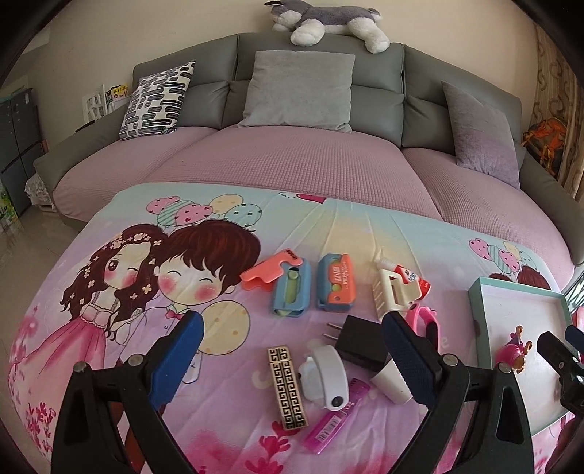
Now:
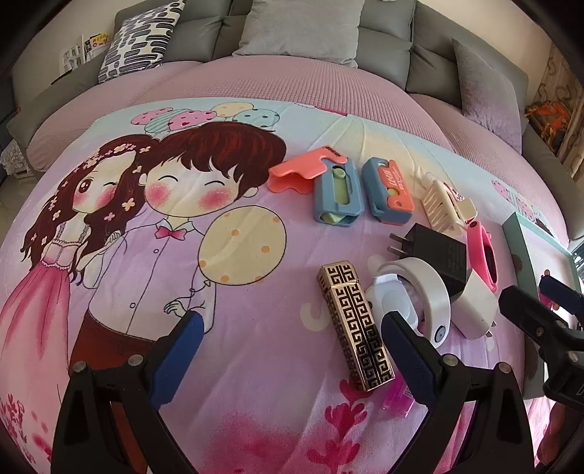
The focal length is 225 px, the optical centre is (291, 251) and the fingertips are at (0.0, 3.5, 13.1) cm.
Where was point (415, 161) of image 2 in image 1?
[377, 244]
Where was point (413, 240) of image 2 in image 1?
[340, 330]
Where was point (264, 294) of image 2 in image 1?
[230, 362]
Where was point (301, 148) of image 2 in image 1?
[272, 247]
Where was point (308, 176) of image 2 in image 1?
[267, 280]
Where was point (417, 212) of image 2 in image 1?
[363, 298]
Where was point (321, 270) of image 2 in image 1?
[266, 350]
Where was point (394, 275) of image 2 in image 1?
[312, 358]
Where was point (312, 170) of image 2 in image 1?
[271, 274]
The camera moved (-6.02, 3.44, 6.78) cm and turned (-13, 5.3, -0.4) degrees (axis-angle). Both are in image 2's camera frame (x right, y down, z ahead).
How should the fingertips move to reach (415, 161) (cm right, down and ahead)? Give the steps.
Match in image 1: (377, 244)
Lens distortion: too large to triangulate
Depth by eye ≈ 23.1 cm
Right of the camera ≈ 15.3 cm
Down from the camera ≈ -11.1 cm
Offset = (right, down, depth) - fingertips = (15.3, -11.1, 23.1) - (0.0, 3.5, 13.1) = (15.3, -14.6, 10.0) cm
Between the fingers? no
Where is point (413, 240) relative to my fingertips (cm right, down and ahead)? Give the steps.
Match in image 1: (340, 330)
Lens distortion: too large to triangulate
Depth by eye ≈ 14.2 cm
Right of the camera ≈ 8.6 cm
Down from the camera ≈ -0.8 cm
Offset = (right, down, depth) - fingertips = (8.6, -0.8, 14.2) - (0.0, 3.5, 13.1) = (8.6, -4.3, 1.1) cm
Between the fingers? no
